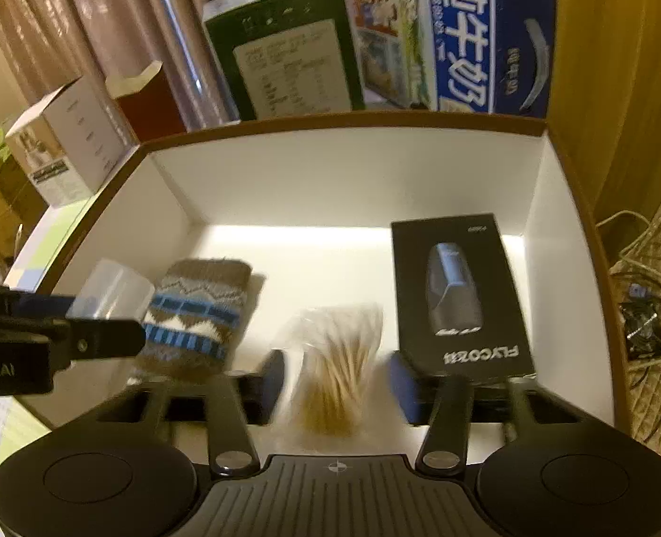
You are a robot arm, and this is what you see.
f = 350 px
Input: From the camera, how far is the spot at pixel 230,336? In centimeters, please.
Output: 26.7 centimeters.
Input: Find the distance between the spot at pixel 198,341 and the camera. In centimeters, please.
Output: 25.1 centimeters.
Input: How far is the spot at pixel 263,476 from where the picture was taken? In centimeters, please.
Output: 5.2 centimeters.
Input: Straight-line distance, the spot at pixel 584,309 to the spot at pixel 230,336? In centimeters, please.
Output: 24.2 centimeters.
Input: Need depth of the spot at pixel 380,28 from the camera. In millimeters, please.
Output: 369 millimeters.
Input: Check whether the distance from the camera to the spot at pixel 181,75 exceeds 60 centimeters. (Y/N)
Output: Y.
